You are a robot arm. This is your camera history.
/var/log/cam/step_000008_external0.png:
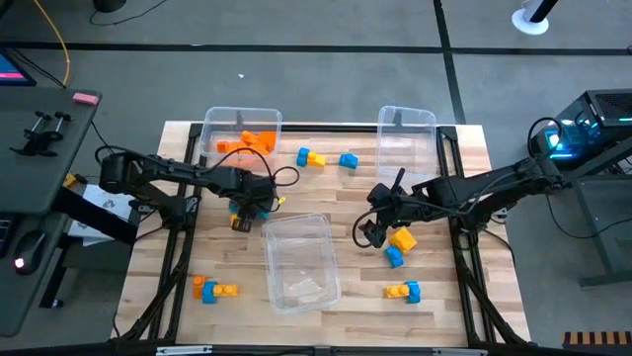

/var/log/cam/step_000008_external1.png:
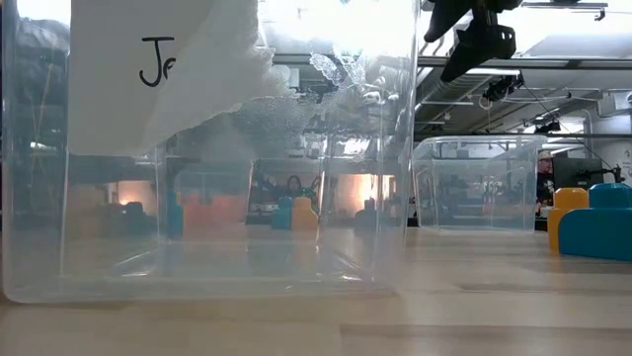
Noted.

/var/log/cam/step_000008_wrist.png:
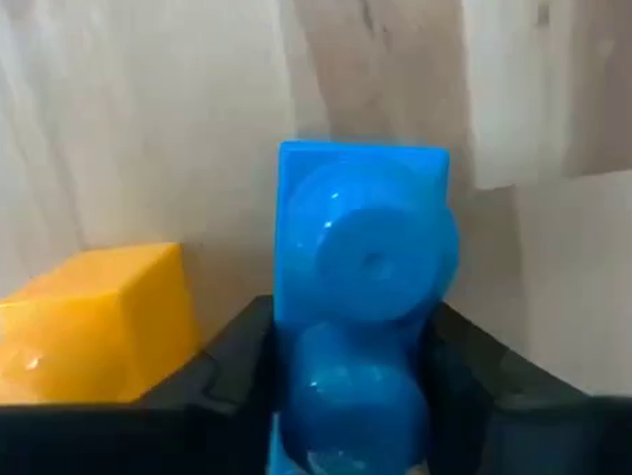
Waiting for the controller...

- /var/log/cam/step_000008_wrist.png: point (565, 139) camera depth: 11.6 centimeters
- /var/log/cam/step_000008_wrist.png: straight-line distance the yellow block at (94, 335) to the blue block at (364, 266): 5.5 centimeters
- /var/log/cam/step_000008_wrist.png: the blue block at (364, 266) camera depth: 7.4 centimeters
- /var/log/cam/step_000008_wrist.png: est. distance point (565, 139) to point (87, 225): 13.1 centimeters
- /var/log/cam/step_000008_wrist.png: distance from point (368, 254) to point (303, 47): 6.3 centimeters
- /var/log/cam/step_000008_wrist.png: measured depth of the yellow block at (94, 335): 8.7 centimeters
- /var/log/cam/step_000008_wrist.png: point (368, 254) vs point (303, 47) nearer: point (368, 254)
